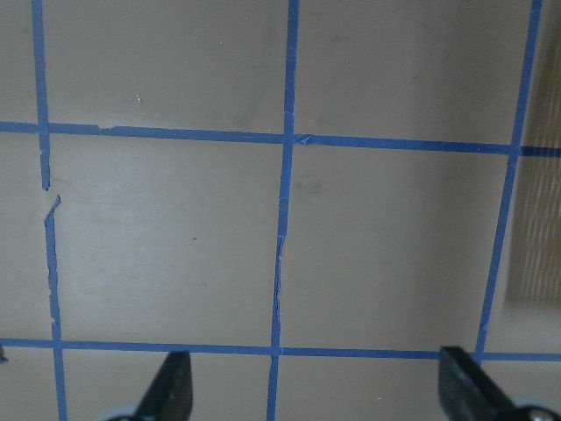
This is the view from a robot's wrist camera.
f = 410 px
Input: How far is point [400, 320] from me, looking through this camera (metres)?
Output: Maybe 0.464 m.
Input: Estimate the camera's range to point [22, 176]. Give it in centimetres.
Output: Somewhere near 41.5 cm.
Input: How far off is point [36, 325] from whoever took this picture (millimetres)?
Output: About 451 mm.
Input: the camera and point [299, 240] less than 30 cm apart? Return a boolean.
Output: false
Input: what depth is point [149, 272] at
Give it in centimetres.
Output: It's about 44.2 cm away.
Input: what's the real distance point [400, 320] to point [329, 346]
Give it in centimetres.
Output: 8.6 cm
